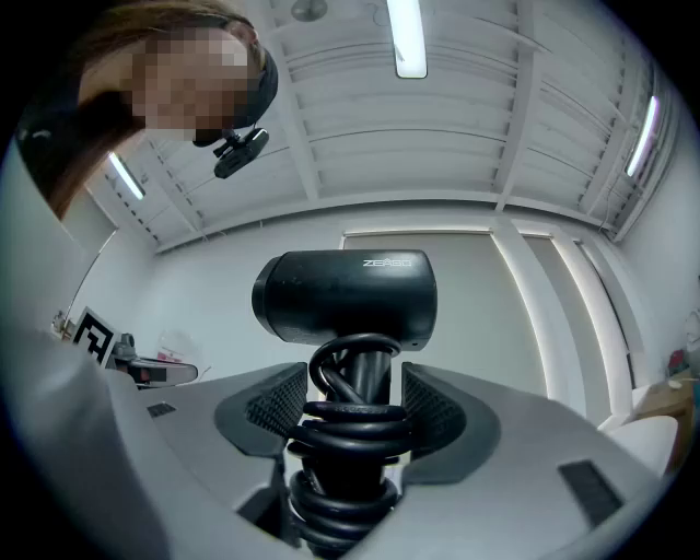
**Question:** Tell me how far into the scene point [219, 289] sits, measured from the camera.
**Answer:** The depth is 144 cm.

**Question:** How far does point [455, 219] sit from the black hair dryer @ [343, 294]?
**Answer:** 189 cm or so.

**Question:** Tell me how far into the scene the black hair dryer @ [343, 294] sits, measured from the camera.
**Answer:** I'd say 11 cm.

**Question:** Check which of point [368, 348] and point [405, 129] is farther from the camera.
**Answer:** Probably point [405, 129].

**Question:** Check which of point [453, 318] and point [362, 201] is farther from the camera.
**Answer:** Point [362, 201] is further.

